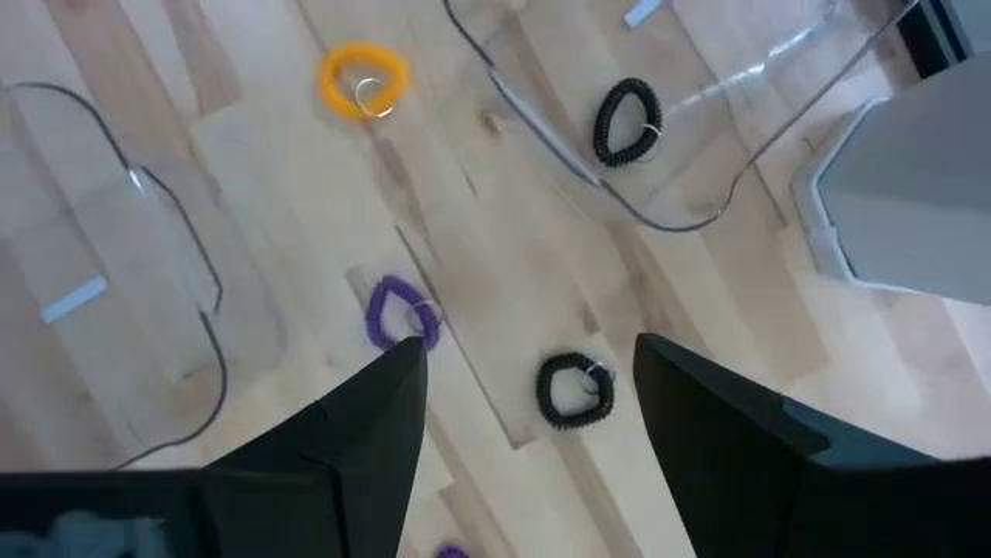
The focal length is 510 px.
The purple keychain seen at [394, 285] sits 22.8 centimeters from the gripper's fingertips.
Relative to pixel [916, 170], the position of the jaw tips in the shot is lower.
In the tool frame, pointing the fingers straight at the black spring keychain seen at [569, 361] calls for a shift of 3.8 centimeters right and 10.9 centimeters down.
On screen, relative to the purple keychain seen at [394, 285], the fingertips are lower.
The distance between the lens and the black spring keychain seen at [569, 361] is 32.8 centimeters.
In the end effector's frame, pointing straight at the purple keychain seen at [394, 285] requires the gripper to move down.
